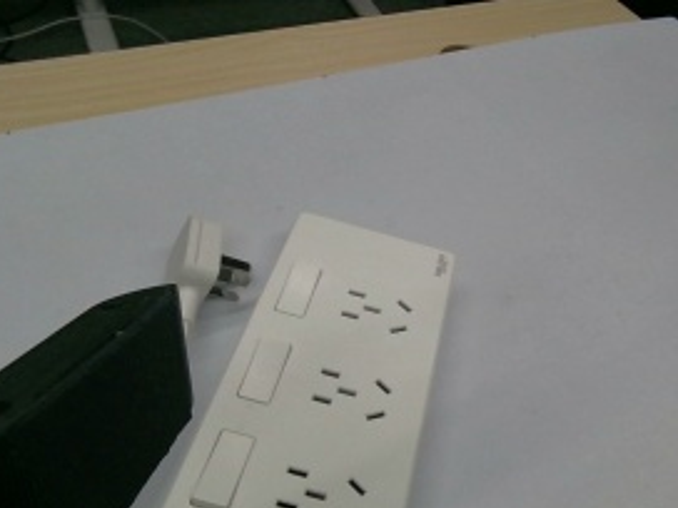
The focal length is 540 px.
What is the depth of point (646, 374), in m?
0.293
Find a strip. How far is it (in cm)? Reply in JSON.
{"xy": [322, 412], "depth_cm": 22.2}
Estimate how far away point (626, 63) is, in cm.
48.0
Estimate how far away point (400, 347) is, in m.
0.246
